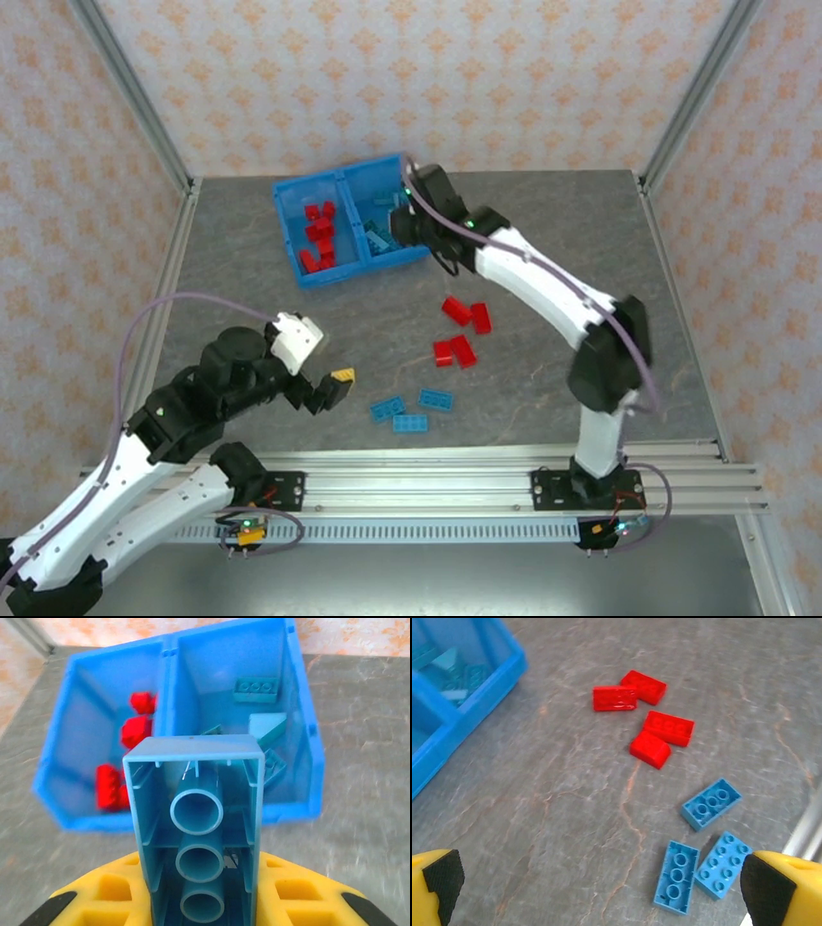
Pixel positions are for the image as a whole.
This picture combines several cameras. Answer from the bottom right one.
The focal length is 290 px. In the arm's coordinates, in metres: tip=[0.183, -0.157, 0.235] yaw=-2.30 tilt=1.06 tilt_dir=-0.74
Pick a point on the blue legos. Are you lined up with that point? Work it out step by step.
Blue legos: pixel (722, 865)
Where the gripper would land, going straight down: (605, 924)
Error right in the image: about 0.119 m
Error up in the image: about 0.050 m
Image right, in the arm's axes = (cos(yaw), sin(yaw)) = (cos(-2.30), sin(-2.30)) = (-0.666, -0.746)
Image up, in the arm's axes = (-sin(yaw), cos(yaw)) = (0.746, -0.666)
Move = error right * image right + error up * image up = 0.119 * (-0.666, -0.746) + 0.050 * (0.746, -0.666) = (-0.042, -0.122) m
New position = tip + move = (0.183, -0.157) + (-0.042, -0.122) = (0.141, -0.279) m
Length of the move = sqrt((-0.042)^2 + (-0.122)^2) = 0.129 m
Lined up (within 0.02 m)? 0.129 >= 0.02, so no
